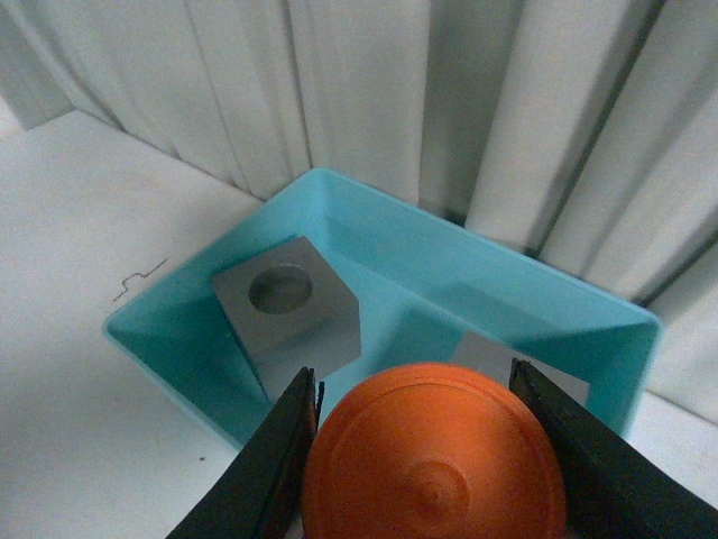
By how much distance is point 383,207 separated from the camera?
1.312 ft

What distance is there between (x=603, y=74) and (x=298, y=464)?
0.847 ft

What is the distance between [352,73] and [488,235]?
0.529ft

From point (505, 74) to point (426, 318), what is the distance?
23.1 cm

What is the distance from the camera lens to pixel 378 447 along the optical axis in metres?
0.077

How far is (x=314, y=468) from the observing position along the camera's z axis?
0.076m

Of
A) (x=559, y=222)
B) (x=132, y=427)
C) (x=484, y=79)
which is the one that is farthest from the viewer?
(x=132, y=427)

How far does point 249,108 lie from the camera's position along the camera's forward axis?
0.420 m

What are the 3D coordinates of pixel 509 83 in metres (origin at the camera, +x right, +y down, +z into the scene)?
(0.087, -0.111, 0.258)

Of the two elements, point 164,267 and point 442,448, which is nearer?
point 442,448

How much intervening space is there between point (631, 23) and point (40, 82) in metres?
0.734

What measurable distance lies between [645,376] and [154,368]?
340mm

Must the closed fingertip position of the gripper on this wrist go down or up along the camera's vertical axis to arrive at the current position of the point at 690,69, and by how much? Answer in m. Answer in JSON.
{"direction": "up", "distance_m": 0.120}

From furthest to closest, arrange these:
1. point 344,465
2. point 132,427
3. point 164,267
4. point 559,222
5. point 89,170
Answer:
point 89,170
point 164,267
point 132,427
point 559,222
point 344,465

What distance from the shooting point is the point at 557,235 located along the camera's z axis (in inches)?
12.88

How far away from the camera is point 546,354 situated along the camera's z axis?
0.378 meters

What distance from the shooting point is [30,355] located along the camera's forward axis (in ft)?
1.336

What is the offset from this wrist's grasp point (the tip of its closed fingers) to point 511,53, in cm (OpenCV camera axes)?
(8.0, -15.1, 15.7)

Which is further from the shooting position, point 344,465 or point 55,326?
point 55,326

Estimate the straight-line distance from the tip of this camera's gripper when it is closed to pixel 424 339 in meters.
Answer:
0.317

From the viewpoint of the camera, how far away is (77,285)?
463 mm

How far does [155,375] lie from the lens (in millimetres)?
267

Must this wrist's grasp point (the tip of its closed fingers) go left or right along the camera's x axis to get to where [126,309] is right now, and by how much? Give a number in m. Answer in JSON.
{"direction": "left", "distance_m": 0.166}

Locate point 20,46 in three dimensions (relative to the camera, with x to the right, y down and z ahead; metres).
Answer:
(-0.453, -0.305, 0.592)

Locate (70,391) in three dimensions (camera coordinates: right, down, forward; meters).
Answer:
(-0.250, 0.100, 0.382)

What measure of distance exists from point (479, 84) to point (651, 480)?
0.924 feet

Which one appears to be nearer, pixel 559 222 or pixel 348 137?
pixel 559 222
